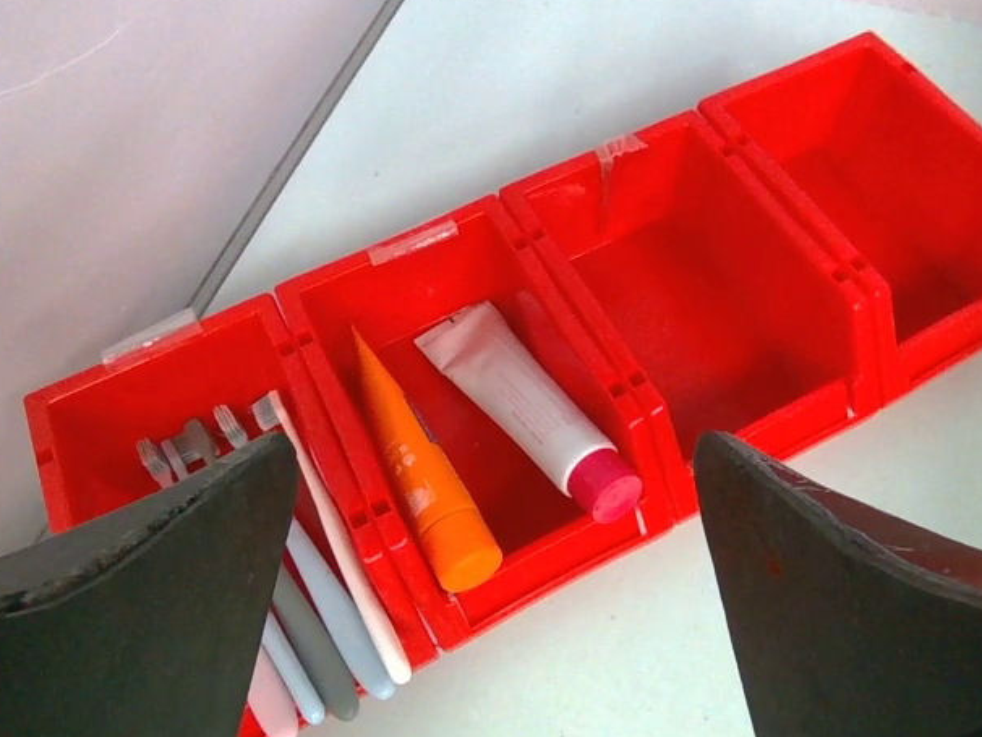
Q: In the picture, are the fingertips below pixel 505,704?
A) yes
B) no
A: B)
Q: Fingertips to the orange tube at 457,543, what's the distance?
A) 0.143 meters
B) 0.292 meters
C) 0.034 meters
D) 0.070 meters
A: A)
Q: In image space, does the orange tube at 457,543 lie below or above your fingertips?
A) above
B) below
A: B)
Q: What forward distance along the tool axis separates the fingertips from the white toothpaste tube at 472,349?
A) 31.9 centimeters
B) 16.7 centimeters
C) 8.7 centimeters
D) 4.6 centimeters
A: B)
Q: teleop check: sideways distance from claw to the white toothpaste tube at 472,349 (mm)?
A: Left: 13 millimeters.
